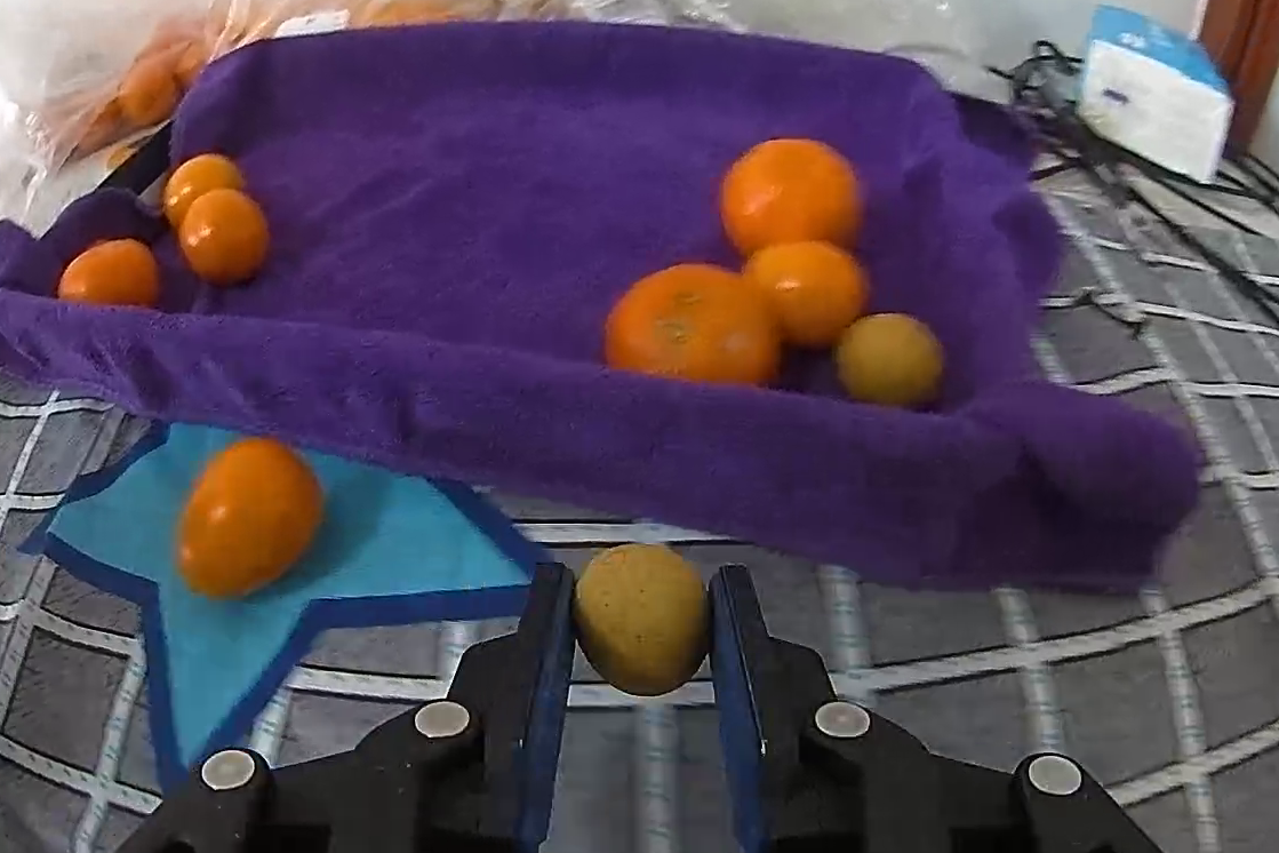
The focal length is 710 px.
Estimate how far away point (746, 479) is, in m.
0.148
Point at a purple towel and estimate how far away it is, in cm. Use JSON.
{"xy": [465, 193], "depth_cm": 24.3}
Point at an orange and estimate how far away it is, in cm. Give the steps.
Location: (694, 323)
Opposite edges: (611, 313), (776, 330)
Span in the image = √((776 − 611)² + (330 − 313)²) = 166 px
Physical span ≈ 3.9 cm
Depth = focal length × physical span ÷ span in the image = 710 × 3.9 ÷ 166 = 16.7 cm
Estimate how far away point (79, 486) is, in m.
0.163
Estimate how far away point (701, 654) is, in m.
0.106
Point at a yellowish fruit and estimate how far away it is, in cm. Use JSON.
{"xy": [642, 611], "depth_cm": 10.2}
